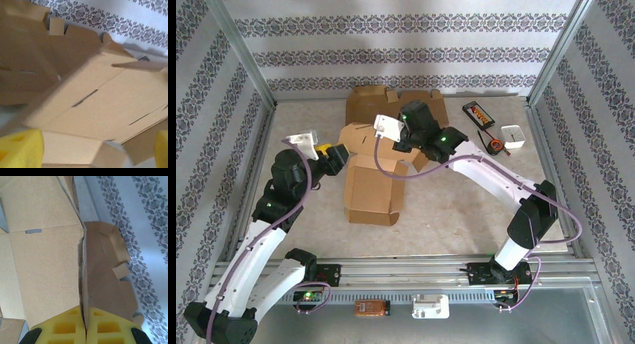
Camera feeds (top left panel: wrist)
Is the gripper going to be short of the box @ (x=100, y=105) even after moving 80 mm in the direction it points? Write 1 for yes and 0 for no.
1
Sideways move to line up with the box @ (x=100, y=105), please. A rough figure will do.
Right by 3 mm
